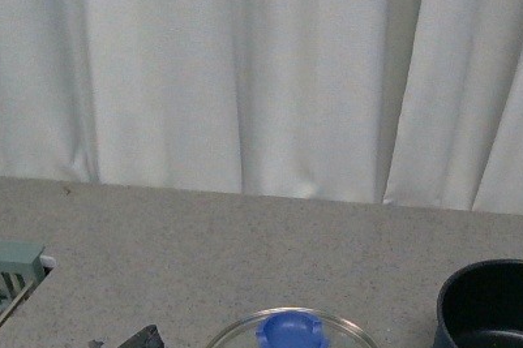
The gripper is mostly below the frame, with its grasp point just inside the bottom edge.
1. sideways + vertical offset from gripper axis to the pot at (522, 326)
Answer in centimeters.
Right by 17.8 cm, then down by 25.0 cm
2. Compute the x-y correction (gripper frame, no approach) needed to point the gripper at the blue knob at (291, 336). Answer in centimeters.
Left by 4.1 cm, then down by 21.1 cm
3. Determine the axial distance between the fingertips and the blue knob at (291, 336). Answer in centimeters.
26.0 cm
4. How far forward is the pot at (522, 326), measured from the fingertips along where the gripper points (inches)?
12.7 in
